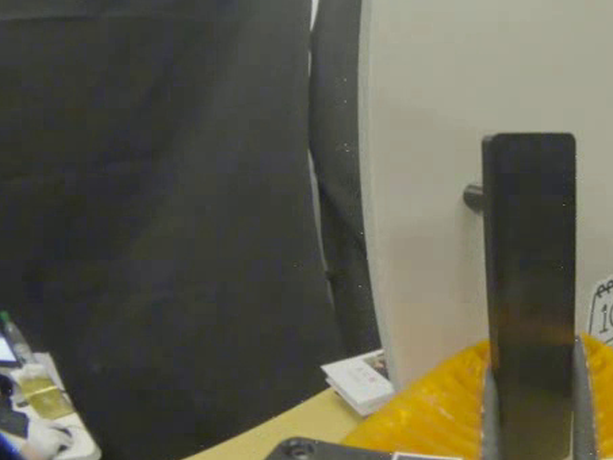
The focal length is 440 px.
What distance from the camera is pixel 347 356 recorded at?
1.248 meters

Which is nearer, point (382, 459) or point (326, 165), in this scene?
point (382, 459)

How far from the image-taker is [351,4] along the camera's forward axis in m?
1.027

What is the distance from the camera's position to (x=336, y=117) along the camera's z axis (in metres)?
1.096

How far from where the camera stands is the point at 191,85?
0.968 m

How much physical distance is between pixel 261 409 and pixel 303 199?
67.4 cm

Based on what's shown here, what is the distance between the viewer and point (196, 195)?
101.8 cm

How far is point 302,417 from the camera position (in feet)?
2.767

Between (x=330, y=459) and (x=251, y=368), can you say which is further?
(x=251, y=368)

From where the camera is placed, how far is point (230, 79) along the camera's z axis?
1011 mm

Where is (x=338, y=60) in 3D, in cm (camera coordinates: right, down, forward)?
(5.6, -49.4, 106.5)

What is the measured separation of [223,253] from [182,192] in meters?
0.190

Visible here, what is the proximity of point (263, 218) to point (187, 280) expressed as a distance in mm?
271

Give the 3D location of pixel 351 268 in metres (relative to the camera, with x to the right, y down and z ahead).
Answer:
(0.117, 0.116, 1.178)

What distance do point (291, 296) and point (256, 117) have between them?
519 millimetres

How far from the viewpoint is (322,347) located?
3.973ft
